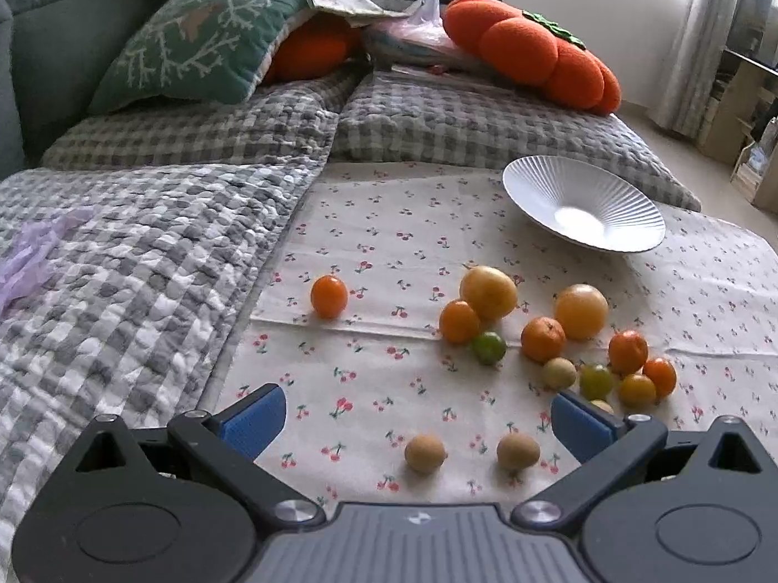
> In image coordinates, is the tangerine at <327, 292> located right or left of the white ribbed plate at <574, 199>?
Left
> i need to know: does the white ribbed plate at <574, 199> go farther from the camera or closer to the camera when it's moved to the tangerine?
Closer
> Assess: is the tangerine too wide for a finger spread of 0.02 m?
Yes
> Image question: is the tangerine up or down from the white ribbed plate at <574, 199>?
Down
